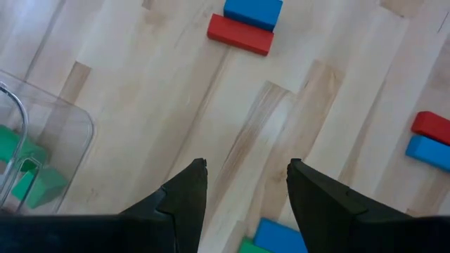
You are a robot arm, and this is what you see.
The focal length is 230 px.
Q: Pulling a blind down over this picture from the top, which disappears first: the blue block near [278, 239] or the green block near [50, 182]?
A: The green block
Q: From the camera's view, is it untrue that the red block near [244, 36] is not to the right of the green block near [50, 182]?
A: Yes
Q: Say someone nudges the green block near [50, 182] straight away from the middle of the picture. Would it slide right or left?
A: Left
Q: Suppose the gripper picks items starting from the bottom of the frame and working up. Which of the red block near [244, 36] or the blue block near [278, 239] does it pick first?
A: The blue block
